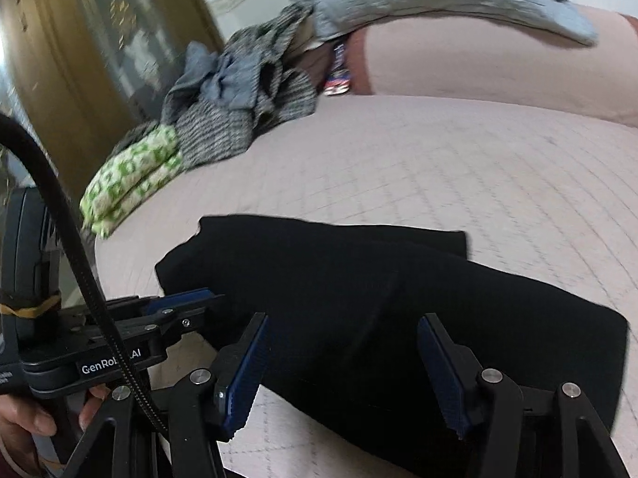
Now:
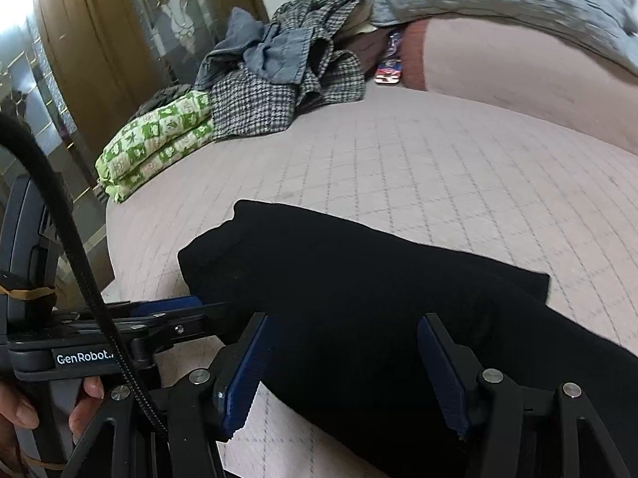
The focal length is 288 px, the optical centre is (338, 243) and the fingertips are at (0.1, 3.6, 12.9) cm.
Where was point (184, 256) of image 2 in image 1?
[161, 271]
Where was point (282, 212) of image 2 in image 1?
[240, 221]
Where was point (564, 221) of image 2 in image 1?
[496, 187]
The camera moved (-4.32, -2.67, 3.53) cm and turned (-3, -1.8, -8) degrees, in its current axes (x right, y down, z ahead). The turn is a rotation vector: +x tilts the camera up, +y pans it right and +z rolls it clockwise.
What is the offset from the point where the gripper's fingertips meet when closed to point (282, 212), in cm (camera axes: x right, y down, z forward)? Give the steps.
Match in image 1: (240, 221)
Lens distortion: too large to triangulate
Depth by eye ≈ 26.3 cm
Right of the camera ≈ -5.3 cm
Down from the camera ≈ -2.9 cm
Offset = (right, down, depth) - fingertips = (-5.3, -2.9, 26.3) - (0.1, 3.6, 12.9) = (-5.4, -6.5, 13.4) cm
Is that point where the fingertips would close? no
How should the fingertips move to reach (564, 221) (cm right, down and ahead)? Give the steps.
Match in image 1: (496, 187)
Lens distortion: too large to triangulate
Depth by eye ≈ 22.1 cm
Right of the camera ≈ 22.5 cm
Down from the camera ≈ -2.2 cm
Offset = (right, down, depth) - fingertips = (22.5, -2.2, 22.1) - (0.1, 3.6, 12.9) = (22.4, -5.8, 9.2) cm
Is that point where the fingertips would close? no
